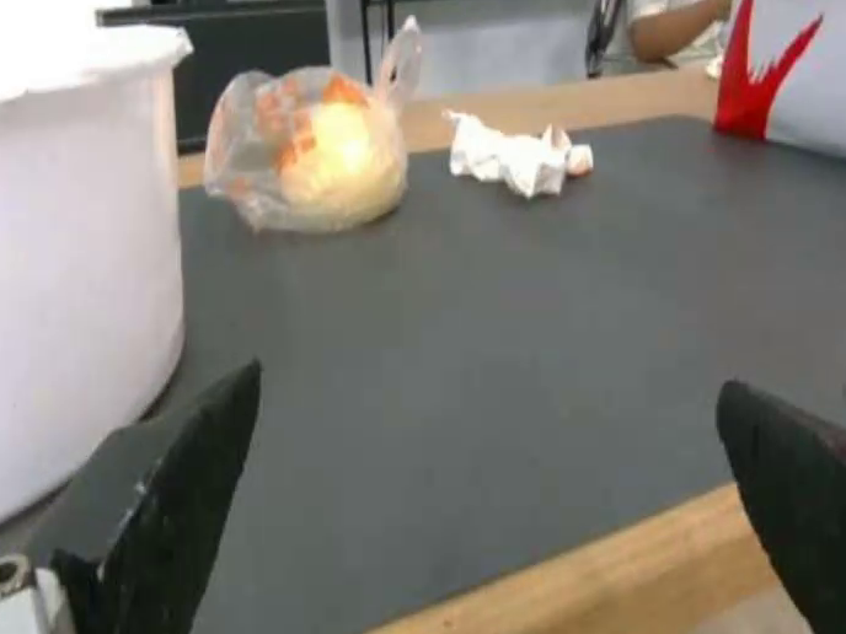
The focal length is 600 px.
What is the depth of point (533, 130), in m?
0.59
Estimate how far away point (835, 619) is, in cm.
9.5
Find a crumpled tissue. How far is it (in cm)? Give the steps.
Pixel: (518, 156)
Endpoints: (450, 148), (592, 169)
Span in the image = sqrt((592 - 450)**2 + (169 - 148)**2) = 144 px
True span ~ 10.7 cm
Distance from the camera = focal length * true span / span in the image = 600 * 10.7 / 144 = 44.6 cm
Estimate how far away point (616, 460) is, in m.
0.19
